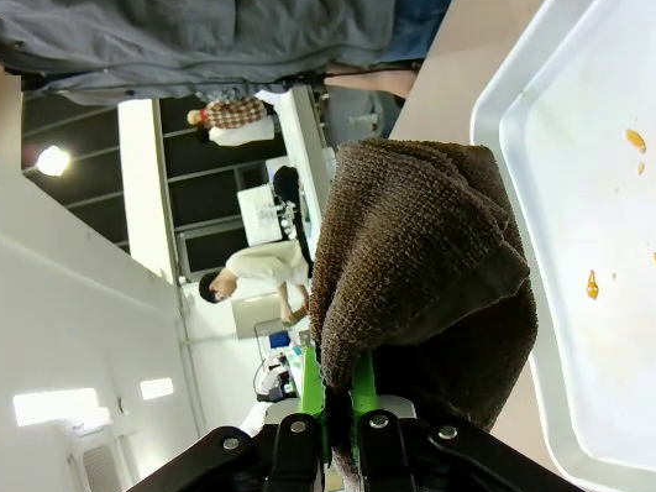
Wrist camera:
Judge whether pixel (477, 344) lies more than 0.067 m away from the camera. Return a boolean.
True
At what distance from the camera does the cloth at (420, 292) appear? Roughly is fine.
Approx. 0.12 m
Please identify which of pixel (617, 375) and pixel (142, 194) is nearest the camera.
Pixel (617, 375)
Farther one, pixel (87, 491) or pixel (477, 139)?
Pixel (87, 491)
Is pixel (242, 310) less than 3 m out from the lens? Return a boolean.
False
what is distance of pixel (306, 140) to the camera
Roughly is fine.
Approx. 1.98 m
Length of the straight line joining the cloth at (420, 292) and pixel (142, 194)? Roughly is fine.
Approx. 5.86 m
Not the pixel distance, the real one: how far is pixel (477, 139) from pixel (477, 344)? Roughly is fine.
Approx. 0.31 m
